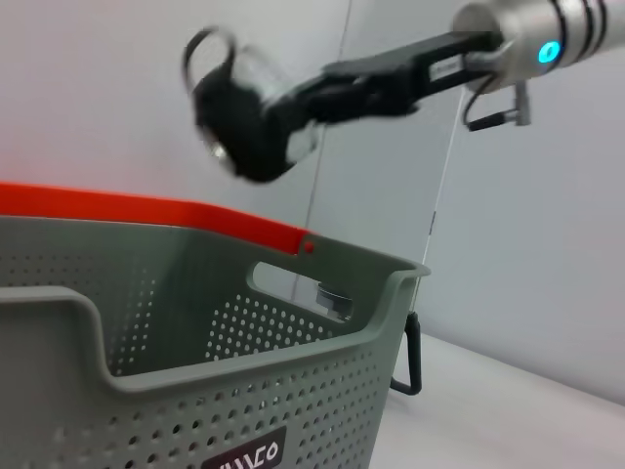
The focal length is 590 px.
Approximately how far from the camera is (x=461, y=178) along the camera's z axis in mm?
1012

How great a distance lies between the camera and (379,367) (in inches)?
15.21

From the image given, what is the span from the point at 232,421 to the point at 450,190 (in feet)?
2.684

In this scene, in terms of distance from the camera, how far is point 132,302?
1.707 ft

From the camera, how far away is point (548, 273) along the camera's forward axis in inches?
36.71

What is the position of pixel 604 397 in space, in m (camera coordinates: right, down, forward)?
(0.438, 0.234, 0.883)

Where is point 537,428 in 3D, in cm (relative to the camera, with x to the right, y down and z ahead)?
(27.0, 22.2, 70.1)

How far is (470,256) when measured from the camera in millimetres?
1006

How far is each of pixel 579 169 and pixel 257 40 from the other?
0.564m

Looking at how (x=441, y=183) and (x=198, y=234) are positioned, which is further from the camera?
(x=441, y=183)

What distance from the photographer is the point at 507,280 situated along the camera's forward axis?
97.0cm

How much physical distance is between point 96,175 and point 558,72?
72.9 cm

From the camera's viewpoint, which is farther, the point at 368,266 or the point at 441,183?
the point at 441,183

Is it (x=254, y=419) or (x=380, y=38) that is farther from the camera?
(x=380, y=38)

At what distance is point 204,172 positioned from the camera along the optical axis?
58.5cm

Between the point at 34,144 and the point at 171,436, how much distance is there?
29.8 cm

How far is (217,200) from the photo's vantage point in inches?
23.88
